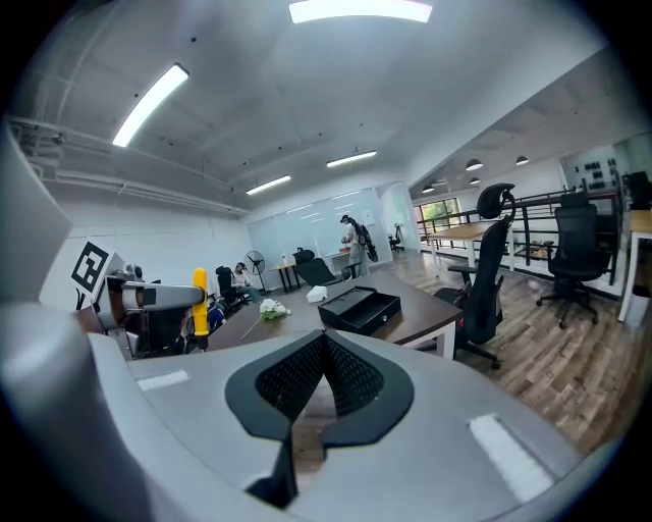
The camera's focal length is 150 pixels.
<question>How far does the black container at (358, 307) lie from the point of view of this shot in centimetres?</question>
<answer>62 cm.</answer>
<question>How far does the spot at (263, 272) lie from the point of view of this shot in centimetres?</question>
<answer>475 cm.</answer>
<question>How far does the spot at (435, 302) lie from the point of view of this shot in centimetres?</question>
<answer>53 cm.</answer>
